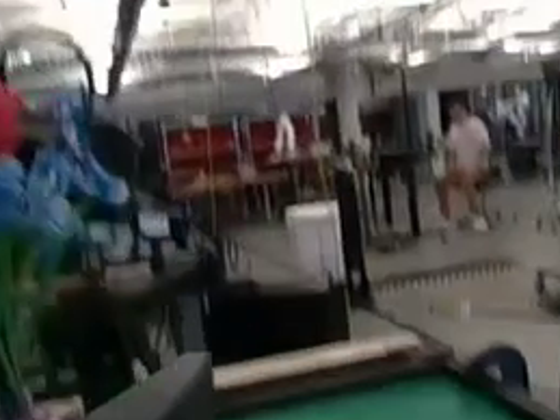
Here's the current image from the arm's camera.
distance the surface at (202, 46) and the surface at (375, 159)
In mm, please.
1539 mm
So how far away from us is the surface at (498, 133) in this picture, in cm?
527.4 cm
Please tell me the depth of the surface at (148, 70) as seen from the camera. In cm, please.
530.8 cm
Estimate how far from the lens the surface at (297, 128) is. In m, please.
5.386 m
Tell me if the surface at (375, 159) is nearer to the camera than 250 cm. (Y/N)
N
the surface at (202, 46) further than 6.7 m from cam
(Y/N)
N
